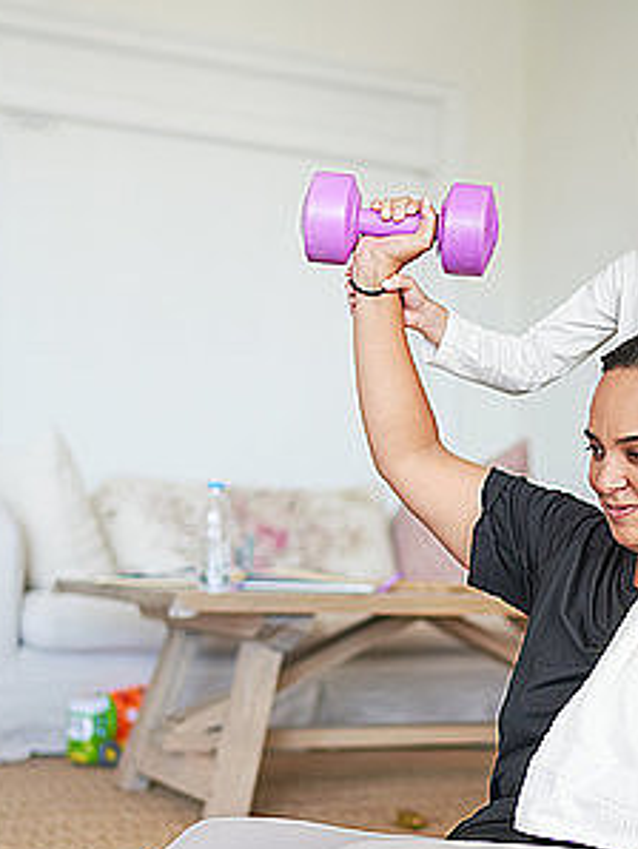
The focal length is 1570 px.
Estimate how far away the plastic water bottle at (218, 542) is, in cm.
329.7
